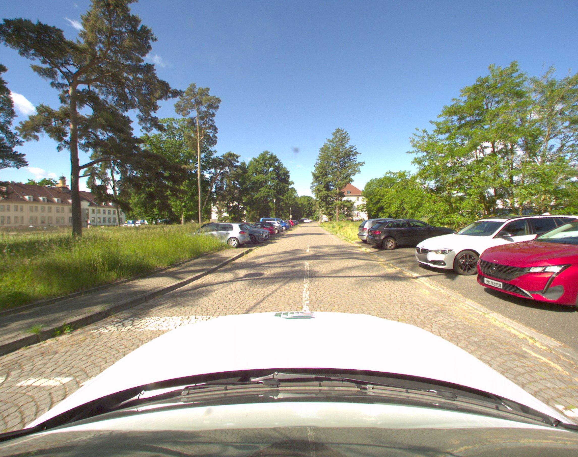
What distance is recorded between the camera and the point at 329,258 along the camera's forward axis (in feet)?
31.5

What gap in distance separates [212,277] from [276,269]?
196 cm

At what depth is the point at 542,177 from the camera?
12.7 m

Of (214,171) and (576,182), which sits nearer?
(576,182)

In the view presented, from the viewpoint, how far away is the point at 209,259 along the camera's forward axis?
996 cm

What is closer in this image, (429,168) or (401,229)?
(401,229)

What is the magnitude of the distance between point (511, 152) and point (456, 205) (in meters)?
4.81

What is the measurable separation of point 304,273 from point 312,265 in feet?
4.03

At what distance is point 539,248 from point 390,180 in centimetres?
1456

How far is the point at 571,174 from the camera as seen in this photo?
14053mm

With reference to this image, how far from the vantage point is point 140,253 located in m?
7.50

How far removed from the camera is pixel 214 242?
41.3ft

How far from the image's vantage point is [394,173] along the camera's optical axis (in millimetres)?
18172

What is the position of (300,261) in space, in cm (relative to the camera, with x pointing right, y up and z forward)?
(45, -121, 923)

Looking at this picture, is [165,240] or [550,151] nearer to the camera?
[165,240]

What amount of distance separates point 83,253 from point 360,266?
26.1ft

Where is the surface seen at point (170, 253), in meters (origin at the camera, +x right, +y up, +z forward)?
(-4.35, -0.90, 9.12)

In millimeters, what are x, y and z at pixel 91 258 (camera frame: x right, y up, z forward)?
(-4920, -720, 6175)

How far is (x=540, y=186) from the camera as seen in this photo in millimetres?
12316

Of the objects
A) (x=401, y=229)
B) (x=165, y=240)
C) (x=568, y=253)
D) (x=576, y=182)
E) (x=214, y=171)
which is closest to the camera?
(x=568, y=253)

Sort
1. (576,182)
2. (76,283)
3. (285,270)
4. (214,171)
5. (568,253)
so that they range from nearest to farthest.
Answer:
(568,253), (76,283), (285,270), (576,182), (214,171)

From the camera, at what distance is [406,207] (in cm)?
1843

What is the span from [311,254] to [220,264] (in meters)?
4.04
